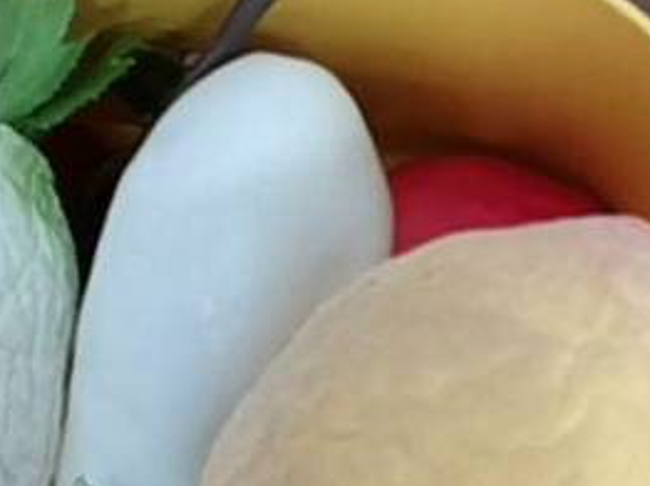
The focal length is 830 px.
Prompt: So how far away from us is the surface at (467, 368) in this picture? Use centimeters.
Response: 7.5 centimeters or so.

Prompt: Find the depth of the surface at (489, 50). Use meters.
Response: Its depth is about 0.149 meters.

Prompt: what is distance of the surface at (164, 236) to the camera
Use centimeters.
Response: Approximately 13.3 centimeters.

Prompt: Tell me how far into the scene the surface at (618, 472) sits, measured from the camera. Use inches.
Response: The surface at (618, 472) sits about 2.7 inches away.

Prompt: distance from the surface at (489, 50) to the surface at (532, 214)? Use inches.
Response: Close to 1.4 inches.

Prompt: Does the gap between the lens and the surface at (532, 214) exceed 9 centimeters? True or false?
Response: True

